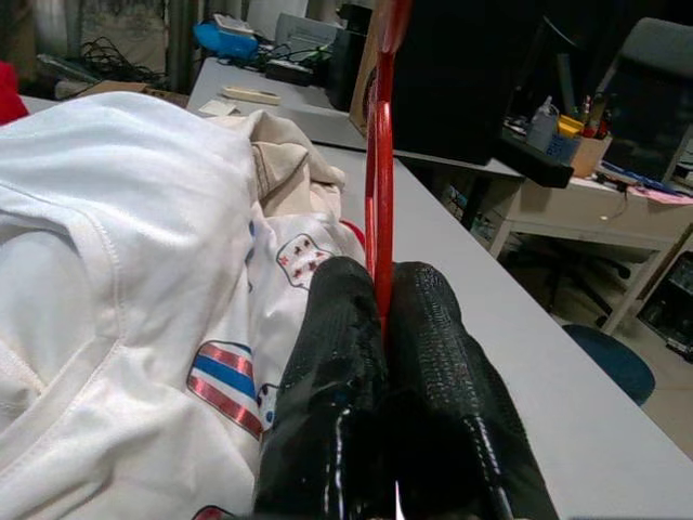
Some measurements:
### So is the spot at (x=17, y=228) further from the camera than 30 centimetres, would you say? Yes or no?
no

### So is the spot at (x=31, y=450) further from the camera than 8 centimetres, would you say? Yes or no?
yes

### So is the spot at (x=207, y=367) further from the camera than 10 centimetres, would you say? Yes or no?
yes

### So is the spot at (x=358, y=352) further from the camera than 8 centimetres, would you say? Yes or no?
no

